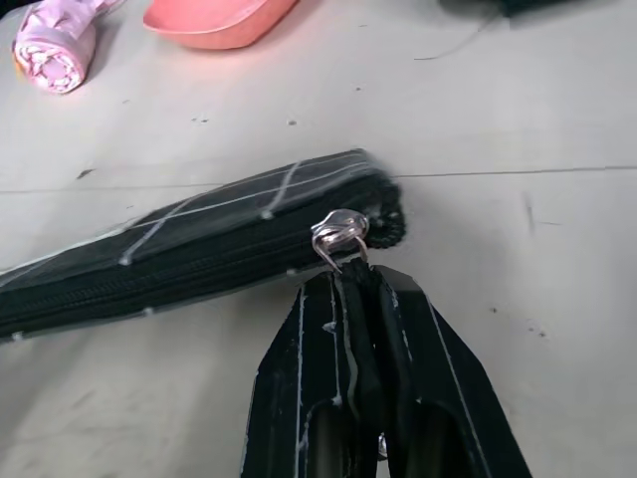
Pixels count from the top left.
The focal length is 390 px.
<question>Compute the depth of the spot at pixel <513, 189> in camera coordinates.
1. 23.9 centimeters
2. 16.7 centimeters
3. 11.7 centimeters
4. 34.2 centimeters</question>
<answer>2</answer>
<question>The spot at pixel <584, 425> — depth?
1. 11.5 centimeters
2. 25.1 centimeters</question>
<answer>1</answer>
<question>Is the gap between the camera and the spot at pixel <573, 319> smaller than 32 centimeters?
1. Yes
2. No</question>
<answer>1</answer>
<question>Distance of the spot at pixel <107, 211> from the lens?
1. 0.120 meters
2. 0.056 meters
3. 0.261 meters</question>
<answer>3</answer>
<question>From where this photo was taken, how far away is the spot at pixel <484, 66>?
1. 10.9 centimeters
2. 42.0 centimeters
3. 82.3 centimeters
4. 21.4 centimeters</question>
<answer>4</answer>
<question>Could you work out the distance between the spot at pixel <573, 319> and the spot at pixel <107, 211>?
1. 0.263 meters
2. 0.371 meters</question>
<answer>1</answer>
